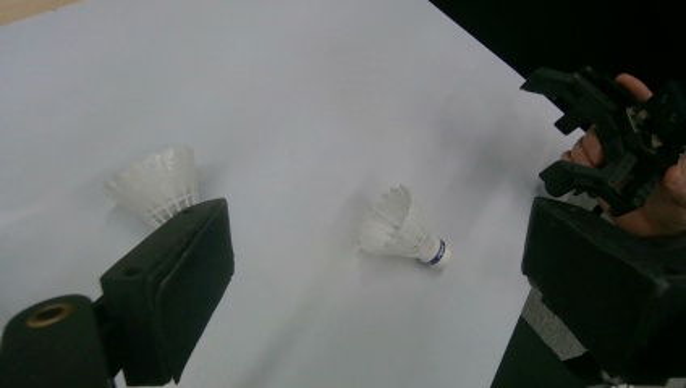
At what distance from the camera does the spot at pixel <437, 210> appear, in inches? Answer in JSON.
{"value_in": 13.9}

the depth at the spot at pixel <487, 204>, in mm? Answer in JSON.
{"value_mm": 377}

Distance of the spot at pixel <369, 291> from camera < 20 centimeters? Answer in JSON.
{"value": false}

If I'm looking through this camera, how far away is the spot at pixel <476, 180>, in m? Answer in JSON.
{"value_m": 0.387}

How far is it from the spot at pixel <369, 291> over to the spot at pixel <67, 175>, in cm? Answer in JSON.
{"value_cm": 24.7}

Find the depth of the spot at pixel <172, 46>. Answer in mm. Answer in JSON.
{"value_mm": 332}

